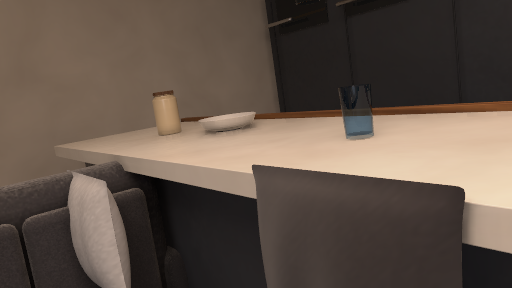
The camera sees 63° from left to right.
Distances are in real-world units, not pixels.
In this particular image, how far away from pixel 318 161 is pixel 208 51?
228.6 centimetres

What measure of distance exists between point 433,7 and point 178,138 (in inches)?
59.88

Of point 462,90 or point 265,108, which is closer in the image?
point 462,90

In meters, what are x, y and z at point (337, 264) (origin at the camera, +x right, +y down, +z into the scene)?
(0.105, 0.156, 0.545)

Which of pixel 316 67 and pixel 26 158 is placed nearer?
pixel 26 158

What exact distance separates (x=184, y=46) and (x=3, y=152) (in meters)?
1.249

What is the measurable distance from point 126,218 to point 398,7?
6.159 feet

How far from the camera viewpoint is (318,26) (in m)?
2.819

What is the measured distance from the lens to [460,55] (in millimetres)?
2122

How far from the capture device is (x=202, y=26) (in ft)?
9.472

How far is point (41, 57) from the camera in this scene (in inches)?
90.13

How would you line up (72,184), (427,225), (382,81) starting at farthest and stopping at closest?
1. (382,81)
2. (72,184)
3. (427,225)

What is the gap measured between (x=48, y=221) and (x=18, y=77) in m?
1.431

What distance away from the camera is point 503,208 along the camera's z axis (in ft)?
1.406

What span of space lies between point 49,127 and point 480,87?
2265mm

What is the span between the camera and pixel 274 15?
3133mm

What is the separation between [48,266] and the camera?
1113 mm

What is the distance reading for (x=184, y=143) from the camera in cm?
137.2

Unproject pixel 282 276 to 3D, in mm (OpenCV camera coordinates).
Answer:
(40, 201, 640)

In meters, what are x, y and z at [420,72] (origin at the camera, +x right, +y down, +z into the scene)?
(0.902, -0.392, 2.310)

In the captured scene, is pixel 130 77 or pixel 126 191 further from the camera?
pixel 130 77

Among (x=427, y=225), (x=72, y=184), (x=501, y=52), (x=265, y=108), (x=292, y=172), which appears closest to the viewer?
(x=427, y=225)

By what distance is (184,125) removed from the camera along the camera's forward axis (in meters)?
2.144
